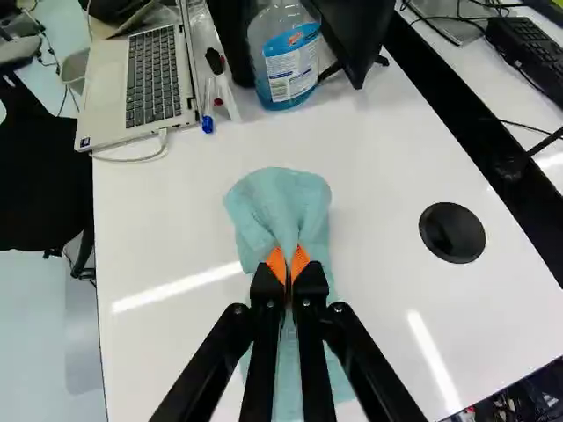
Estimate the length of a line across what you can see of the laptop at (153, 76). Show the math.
Real size ≈ 22.7 cm
Endpoints: (83, 95), (192, 66)
Size in the image = √((192 − 83)² + (95 − 66)²) = 113 px
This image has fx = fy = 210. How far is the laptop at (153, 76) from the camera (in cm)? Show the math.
Depth = focal length × real size ÷ size in the image = 210 × 22.7 ÷ 113 = 42.2 cm
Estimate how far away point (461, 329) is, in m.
0.254
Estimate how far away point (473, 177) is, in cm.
32.6
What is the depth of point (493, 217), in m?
0.302
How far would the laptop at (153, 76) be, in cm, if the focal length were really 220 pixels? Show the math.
Depth = focal length × real size ÷ size in the image = 220 × 22.7 ÷ 113 = 44.2 cm
